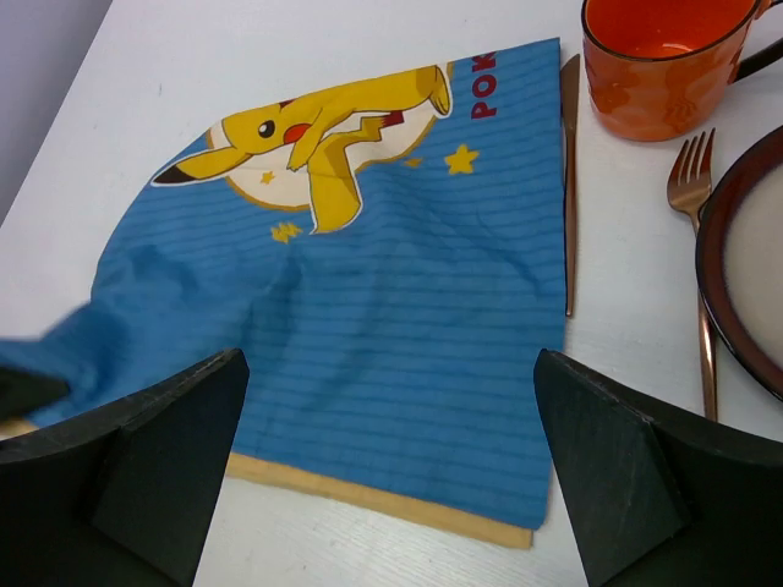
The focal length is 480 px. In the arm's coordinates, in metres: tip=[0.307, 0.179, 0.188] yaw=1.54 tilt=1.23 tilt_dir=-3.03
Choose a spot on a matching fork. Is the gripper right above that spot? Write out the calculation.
Matching fork: pixel (691, 193)
Spot straight below the gripper: (499, 415)
Error right in the image: about 0.131 m
Error up in the image: about 0.128 m
Image right, in the arm's axes = (cos(yaw), sin(yaw)) = (cos(1.54), sin(1.54)) = (0.031, 1.000)
Image up, in the arm's axes = (-sin(yaw), cos(yaw)) = (-1.000, 0.031)
Move = error right * image right + error up * image up = 0.131 * (0.031, 1.000) + 0.128 * (-1.000, 0.031) = (-0.124, 0.135) m
Goal = tip + move = (0.307, 0.179) + (-0.124, 0.135) = (0.183, 0.314) m
Distance to move = sqrt((-0.124)^2 + 0.135^2) = 0.183 m
Lined up (within 0.02 m)? 0.183 >= 0.02, so no
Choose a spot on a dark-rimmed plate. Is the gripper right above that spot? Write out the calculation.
Dark-rimmed plate: pixel (759, 281)
Spot straight below the gripper: (499, 415)
Error right in the image: about 0.157 m
Error up in the image: about 0.070 m
Image right, in the arm's axes = (cos(yaw), sin(yaw)) = (cos(1.54), sin(1.54)) = (0.031, 1.000)
Image up, in the arm's axes = (-sin(yaw), cos(yaw)) = (-1.000, 0.031)
Move = error right * image right + error up * image up = 0.157 * (0.031, 1.000) + 0.070 * (-1.000, 0.031) = (-0.065, 0.159) m
Goal = tip + move = (0.307, 0.179) + (-0.065, 0.159) = (0.242, 0.338) m
Distance to move = sqrt((-0.065)^2 + 0.159^2) = 0.172 m
Lined up (within 0.02 m)? 0.172 >= 0.02, so no
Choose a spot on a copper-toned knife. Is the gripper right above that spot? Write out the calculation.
Copper-toned knife: pixel (570, 184)
Spot straight below the gripper: (499, 415)
Error right in the image: about 0.063 m
Error up in the image: about 0.157 m
Image right, in the arm's axes = (cos(yaw), sin(yaw)) = (cos(1.54), sin(1.54)) = (0.031, 1.000)
Image up, in the arm's axes = (-sin(yaw), cos(yaw)) = (-1.000, 0.031)
Move = error right * image right + error up * image up = 0.063 * (0.031, 1.000) + 0.157 * (-1.000, 0.031) = (-0.155, 0.068) m
Goal = tip + move = (0.307, 0.179) + (-0.155, 0.068) = (0.152, 0.247) m
Distance to move = sqrt((-0.155)^2 + 0.068^2) = 0.169 m
Lined up (within 0.02 m)? 0.169 >= 0.02, so no
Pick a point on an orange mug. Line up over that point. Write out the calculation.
Orange mug: pixel (661, 61)
Spot straight below the gripper: (499, 415)
Error right in the image: about 0.117 m
Error up in the image: about 0.177 m
Image right, in the arm's axes = (cos(yaw), sin(yaw)) = (cos(1.54), sin(1.54)) = (0.031, 1.000)
Image up, in the arm's axes = (-sin(yaw), cos(yaw)) = (-1.000, 0.031)
Move = error right * image right + error up * image up = 0.117 * (0.031, 1.000) + 0.177 * (-1.000, 0.031) = (-0.173, 0.122) m
Goal = tip + move = (0.307, 0.179) + (-0.173, 0.122) = (0.134, 0.301) m
Distance to move = sqrt((-0.173)^2 + 0.122^2) = 0.212 m
Lined up already (within 0.02 m)? 0.212 >= 0.02, so no
